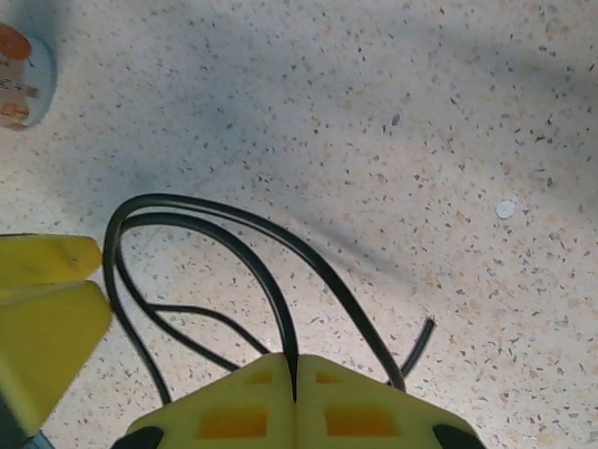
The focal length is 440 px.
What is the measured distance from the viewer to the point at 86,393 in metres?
0.290

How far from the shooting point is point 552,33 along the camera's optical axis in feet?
0.594

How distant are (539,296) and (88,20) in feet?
1.071

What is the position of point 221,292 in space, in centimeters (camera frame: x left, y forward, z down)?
(4.4, 24.7, 3.8)

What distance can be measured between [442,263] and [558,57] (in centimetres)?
9.8

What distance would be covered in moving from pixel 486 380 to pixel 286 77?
17.6 centimetres

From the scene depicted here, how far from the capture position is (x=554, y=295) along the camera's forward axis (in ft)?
0.586

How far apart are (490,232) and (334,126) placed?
0.293 feet

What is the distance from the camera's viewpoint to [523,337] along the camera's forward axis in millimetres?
183

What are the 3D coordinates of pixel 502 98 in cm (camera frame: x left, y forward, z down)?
(-8.8, 18.9, -5.5)

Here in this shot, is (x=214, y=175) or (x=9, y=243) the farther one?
(x=214, y=175)

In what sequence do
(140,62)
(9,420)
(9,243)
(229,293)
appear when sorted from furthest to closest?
(140,62)
(229,293)
(9,243)
(9,420)

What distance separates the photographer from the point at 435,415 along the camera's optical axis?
67mm

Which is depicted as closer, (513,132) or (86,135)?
(513,132)

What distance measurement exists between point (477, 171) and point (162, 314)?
19.4 cm

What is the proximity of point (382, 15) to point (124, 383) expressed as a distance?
26.3 cm

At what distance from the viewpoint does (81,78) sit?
302 millimetres

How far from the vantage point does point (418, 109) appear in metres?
0.204

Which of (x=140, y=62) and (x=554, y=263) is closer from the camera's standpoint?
(x=554, y=263)

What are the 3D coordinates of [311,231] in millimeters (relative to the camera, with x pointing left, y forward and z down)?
(-6, 225, 3)

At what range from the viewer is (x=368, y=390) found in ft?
0.244

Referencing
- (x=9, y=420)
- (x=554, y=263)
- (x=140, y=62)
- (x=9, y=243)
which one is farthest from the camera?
(x=140, y=62)

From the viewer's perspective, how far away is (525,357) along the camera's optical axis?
0.183m
